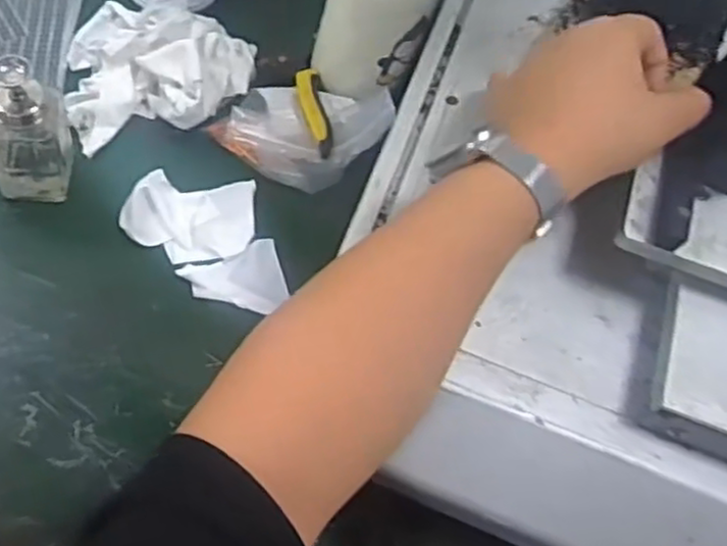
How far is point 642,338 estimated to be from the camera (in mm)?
420

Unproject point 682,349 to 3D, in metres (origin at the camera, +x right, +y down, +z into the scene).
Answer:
(0.152, 0.038, 0.393)

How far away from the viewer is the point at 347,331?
13.80 inches

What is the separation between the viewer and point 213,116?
59.8 cm

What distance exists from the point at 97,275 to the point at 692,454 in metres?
0.39

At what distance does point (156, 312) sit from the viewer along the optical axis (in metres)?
0.51

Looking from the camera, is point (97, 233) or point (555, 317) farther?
point (97, 233)

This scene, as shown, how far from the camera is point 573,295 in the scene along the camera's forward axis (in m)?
0.42

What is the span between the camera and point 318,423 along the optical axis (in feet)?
1.13

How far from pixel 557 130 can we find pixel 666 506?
7.42 inches

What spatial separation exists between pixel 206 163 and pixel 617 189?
30.6 cm

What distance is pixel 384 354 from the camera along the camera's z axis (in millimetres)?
357

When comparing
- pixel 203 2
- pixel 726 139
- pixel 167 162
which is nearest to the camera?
pixel 726 139

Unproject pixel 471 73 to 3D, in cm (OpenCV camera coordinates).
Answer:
(6.5, -12.7, 48.7)

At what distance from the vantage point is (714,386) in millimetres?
385

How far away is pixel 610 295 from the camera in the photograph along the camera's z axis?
1.422 ft

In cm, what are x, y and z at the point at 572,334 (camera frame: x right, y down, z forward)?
(10.7, 3.3, 41.5)

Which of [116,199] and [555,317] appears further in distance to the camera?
[116,199]

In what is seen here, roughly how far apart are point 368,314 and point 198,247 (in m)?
0.23

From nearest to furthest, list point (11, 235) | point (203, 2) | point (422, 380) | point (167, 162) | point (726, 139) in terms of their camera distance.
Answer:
point (422, 380)
point (726, 139)
point (11, 235)
point (167, 162)
point (203, 2)

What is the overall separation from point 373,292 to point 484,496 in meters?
0.12

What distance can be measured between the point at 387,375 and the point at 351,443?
37mm

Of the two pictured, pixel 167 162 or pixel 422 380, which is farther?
pixel 167 162
